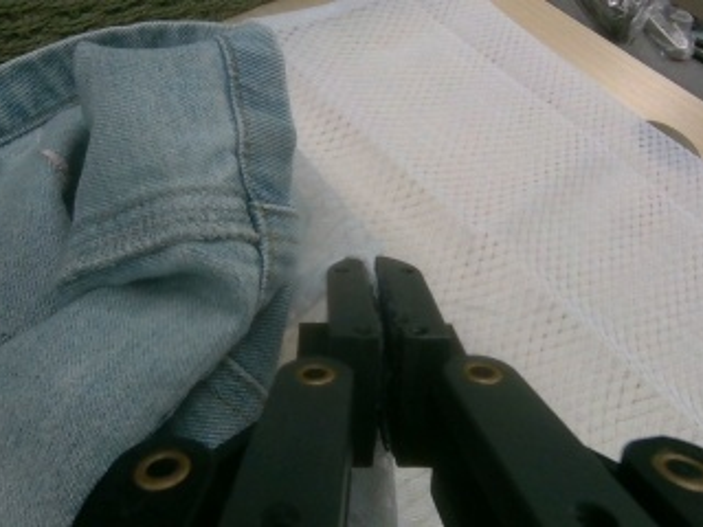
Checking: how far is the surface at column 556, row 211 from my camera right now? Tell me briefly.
Maybe 27.3 centimeters.
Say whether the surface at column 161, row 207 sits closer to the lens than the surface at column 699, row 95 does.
yes
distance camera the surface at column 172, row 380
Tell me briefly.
Looks like 9.6 centimeters.
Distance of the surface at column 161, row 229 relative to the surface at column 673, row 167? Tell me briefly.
~33.1 centimeters
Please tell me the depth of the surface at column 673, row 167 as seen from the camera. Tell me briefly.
31.7 centimeters or so.
